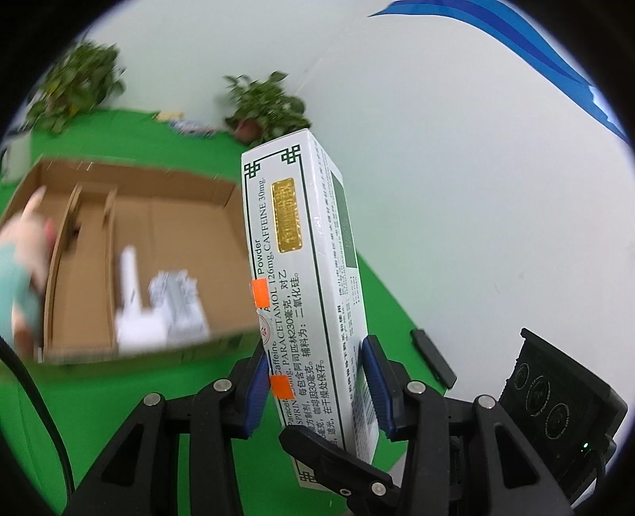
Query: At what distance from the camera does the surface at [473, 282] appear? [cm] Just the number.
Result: 56.1
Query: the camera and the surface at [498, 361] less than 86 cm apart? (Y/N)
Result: Y.
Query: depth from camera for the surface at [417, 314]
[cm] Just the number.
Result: 67.6
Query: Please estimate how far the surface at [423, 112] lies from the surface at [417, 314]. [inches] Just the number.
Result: 25.7
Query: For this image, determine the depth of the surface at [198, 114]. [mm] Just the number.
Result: 869
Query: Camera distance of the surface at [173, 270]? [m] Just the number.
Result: 0.315
